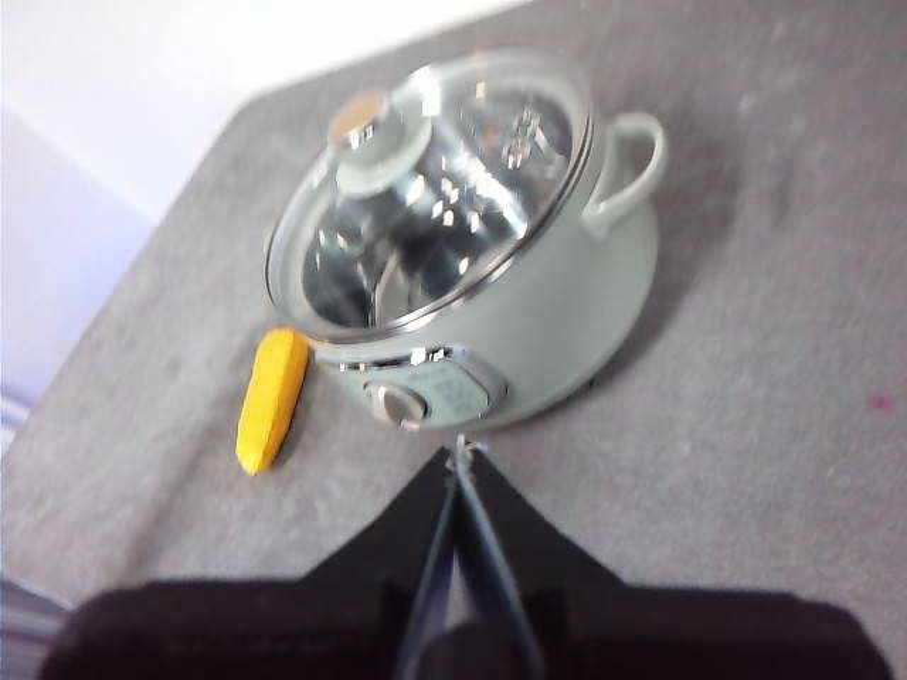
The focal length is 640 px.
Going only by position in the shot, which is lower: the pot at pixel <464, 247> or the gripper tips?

The gripper tips.

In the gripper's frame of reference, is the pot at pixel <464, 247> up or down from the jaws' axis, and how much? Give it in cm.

4.5 down

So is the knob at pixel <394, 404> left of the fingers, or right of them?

left

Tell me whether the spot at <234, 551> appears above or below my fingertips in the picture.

Below.

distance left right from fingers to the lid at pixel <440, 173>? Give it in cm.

1.8 left

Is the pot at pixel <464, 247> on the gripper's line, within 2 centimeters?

No.

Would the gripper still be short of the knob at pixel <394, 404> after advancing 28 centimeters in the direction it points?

No.

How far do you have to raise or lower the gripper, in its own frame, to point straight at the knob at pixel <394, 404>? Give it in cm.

9.9 down

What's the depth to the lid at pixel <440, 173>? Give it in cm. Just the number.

48.4

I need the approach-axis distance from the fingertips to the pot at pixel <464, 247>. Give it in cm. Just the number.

38.9

